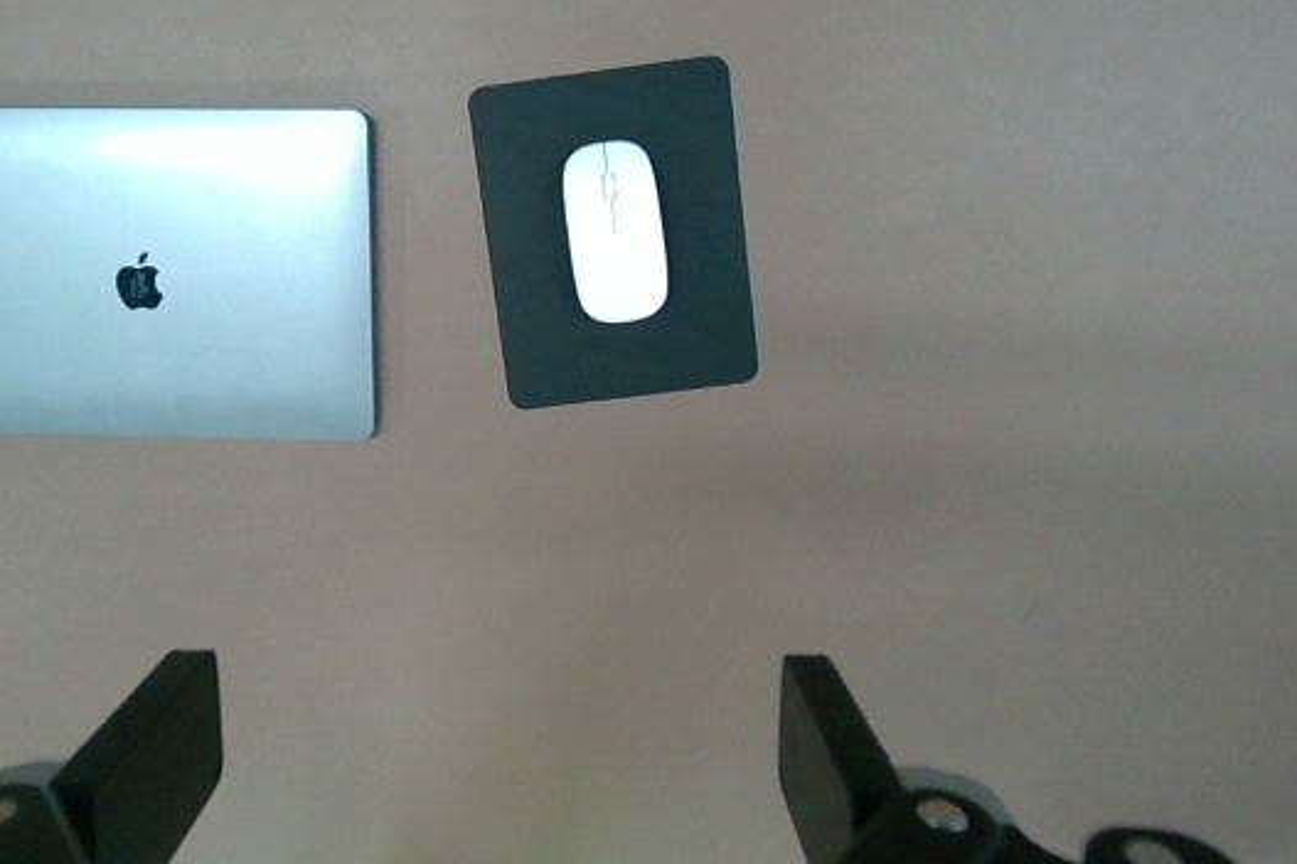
Q1. If the silver laptop and the mouse traded places in a tray, with the silver laptop moving to where the mouse is, which way in the image would the silver laptop move, right or left?
A1. right

Q2. Suppose a toss meant for the mouse hit the silver laptop instead. Did it go wide to the left or right of the target, as seen by the camera?
A2. left

Q3. The left gripper takes the mouse and the right gripper takes the silver laptop, both held across their width. Which gripper is opened further, left arm or right arm?
A3. right arm

